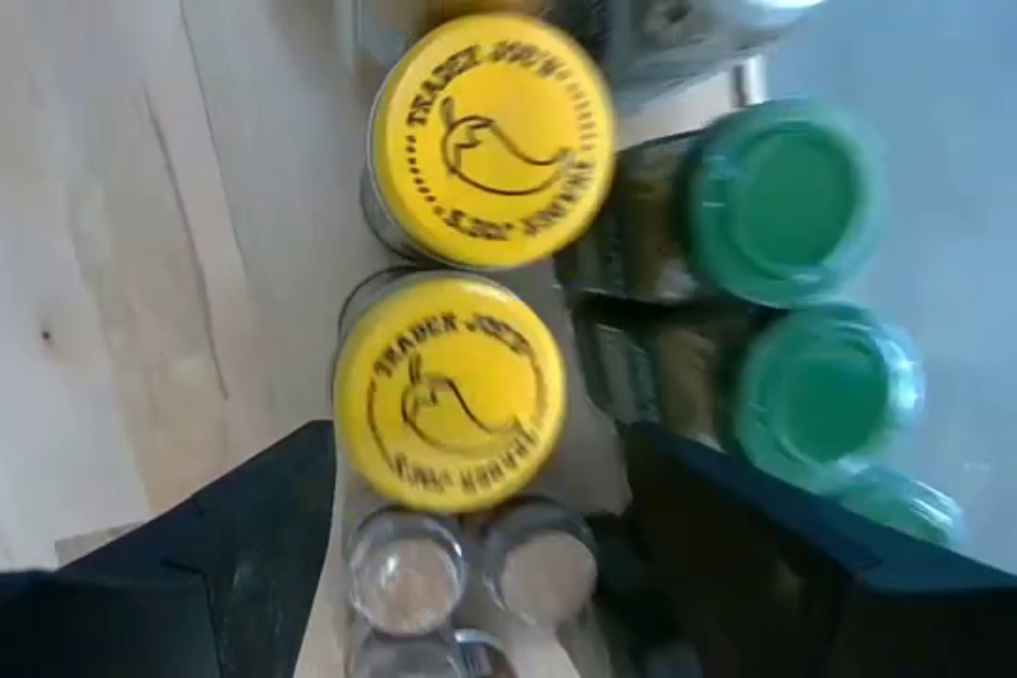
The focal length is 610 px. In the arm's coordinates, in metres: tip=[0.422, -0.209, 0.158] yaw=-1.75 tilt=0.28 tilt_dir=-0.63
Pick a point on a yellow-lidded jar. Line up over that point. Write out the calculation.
Yellow-lidded jar: pixel (451, 392)
Going straight down, the gripper lands at: (472, 427)
Gap right in the image ≈ -0.004 m
Gap up in the image ≈ 0.007 m
Image right, in the arm's axes = (cos(yaw), sin(yaw)) = (cos(-1.75), sin(-1.75)) = (-0.178, -0.984)
Image up, in the arm's axes = (-sin(yaw), cos(yaw)) = (0.984, -0.178)
Move = gap right × image right + gap up × image up = -0.004 × (-0.178, -0.984) + 0.007 × (0.984, -0.178) = (0.008, 0.003) m
Goal = tip + move = (0.422, -0.209) + (0.008, 0.003) = (0.430, -0.206) m
Length of the move = √(0.008² + 0.003²) = 0.009 m
Lined up to begin with (within 0.02 m)? 0.009 < 0.02, so yes
